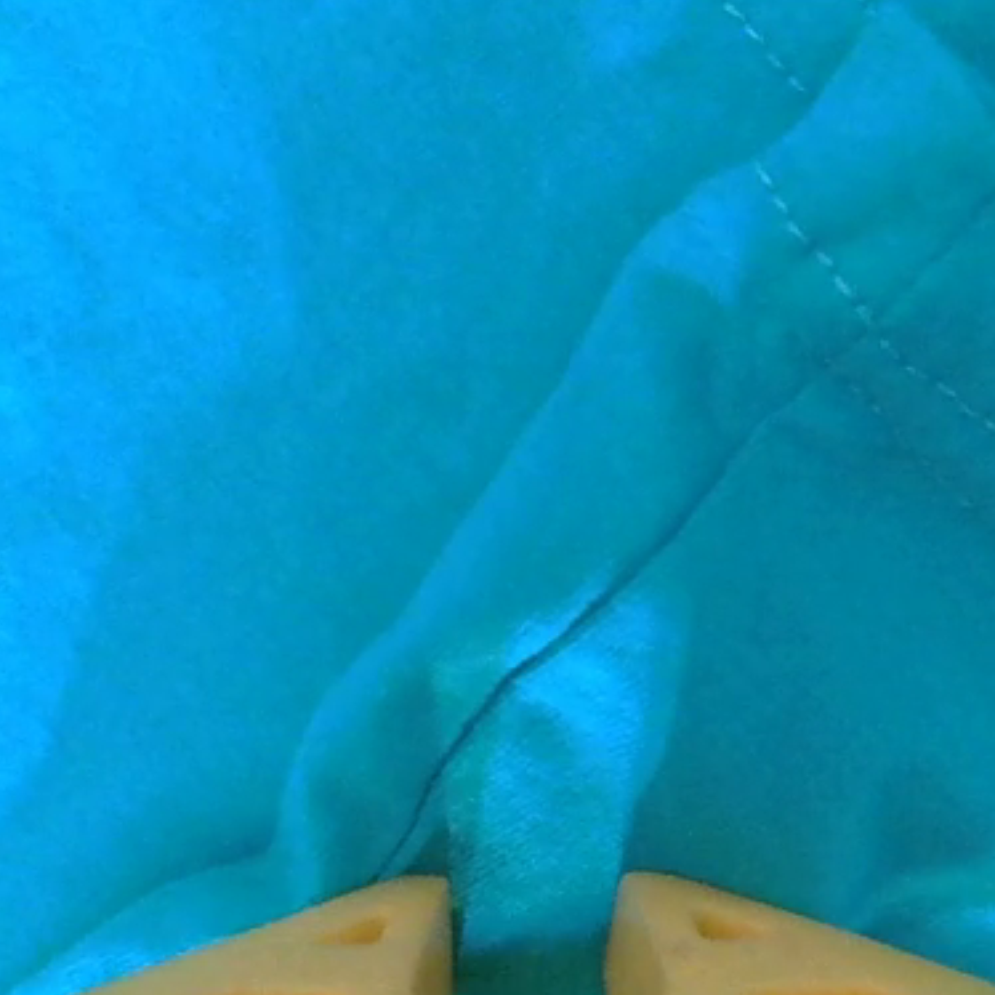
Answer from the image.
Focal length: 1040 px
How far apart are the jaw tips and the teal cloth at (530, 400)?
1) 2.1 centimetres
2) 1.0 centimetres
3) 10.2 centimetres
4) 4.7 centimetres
4)
